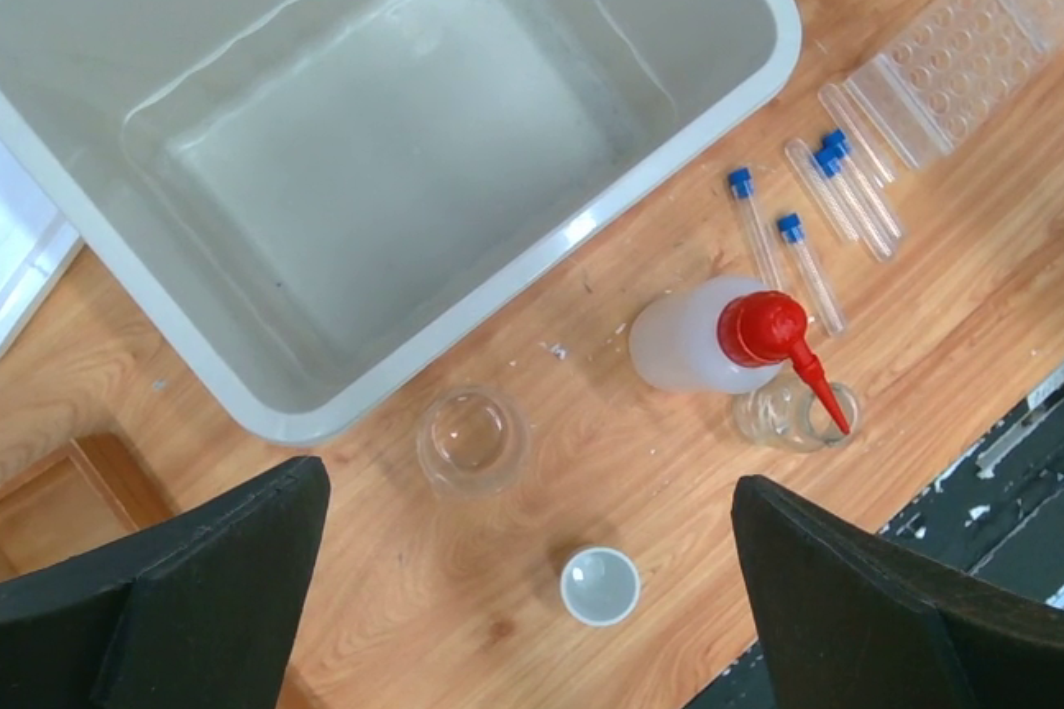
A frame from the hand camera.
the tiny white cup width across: 5 cm.
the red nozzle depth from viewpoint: 30 cm.
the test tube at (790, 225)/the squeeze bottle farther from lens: The test tube.
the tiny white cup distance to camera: 41 cm.
